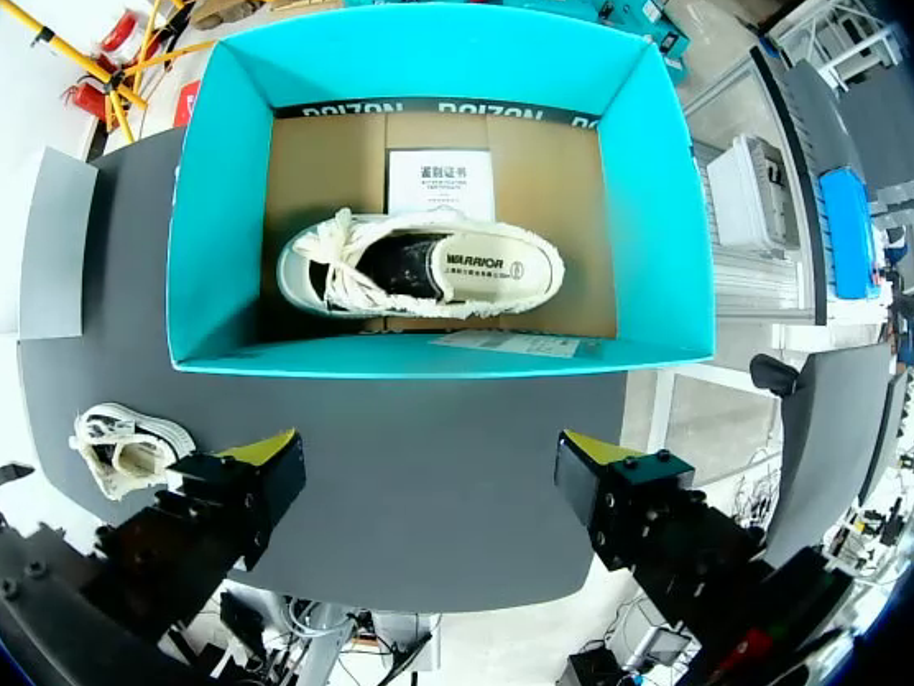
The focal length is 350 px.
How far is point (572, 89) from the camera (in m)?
0.28
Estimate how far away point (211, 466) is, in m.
0.07
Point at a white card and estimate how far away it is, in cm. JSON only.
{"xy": [428, 180], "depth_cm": 34.7}
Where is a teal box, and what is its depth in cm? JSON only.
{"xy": [615, 91], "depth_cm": 26.8}
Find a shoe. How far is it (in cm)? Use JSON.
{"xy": [428, 264], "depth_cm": 25.2}
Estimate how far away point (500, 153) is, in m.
0.34
